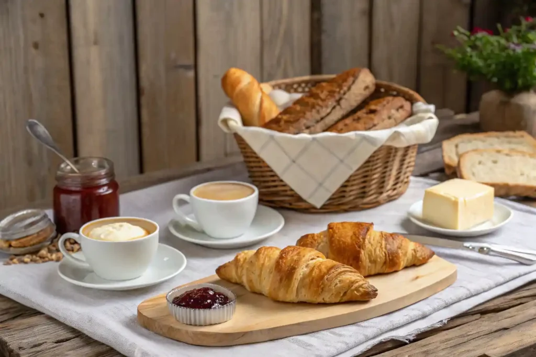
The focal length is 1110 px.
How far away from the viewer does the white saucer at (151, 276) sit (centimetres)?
Somewhere near 130.1 centimetres.
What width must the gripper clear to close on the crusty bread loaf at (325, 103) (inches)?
I'd put it at 2.3 inches.
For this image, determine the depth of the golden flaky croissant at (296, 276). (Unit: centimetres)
It's 122.2 centimetres away.
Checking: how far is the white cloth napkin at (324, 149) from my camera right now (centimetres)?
147.0 centimetres from the camera.
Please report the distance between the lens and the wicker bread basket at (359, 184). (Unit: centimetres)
151.7 centimetres or so.
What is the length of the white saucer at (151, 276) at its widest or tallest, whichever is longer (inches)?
That's around 5.8 inches.
